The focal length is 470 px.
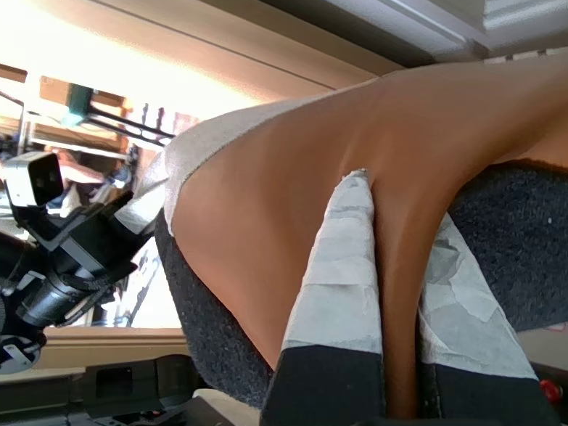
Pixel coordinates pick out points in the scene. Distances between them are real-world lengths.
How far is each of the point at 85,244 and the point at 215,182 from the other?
0.276 metres

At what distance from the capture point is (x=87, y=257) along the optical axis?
43.6 centimetres

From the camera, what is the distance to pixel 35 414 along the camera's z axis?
0.478 meters

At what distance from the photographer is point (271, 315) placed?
15.8 centimetres

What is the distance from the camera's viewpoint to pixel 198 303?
203 millimetres

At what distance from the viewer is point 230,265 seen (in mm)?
183

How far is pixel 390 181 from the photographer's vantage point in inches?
4.70

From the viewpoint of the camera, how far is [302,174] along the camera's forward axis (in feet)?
0.534

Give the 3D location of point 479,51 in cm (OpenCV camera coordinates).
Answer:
(41.1, -34.0, 95.2)

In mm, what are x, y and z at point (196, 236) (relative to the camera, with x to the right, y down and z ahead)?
(-37, 10, 206)

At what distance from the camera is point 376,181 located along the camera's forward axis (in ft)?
0.410

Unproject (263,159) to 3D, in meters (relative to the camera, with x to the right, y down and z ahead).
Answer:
(-0.007, -0.020, 0.182)

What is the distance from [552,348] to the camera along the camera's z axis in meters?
0.538
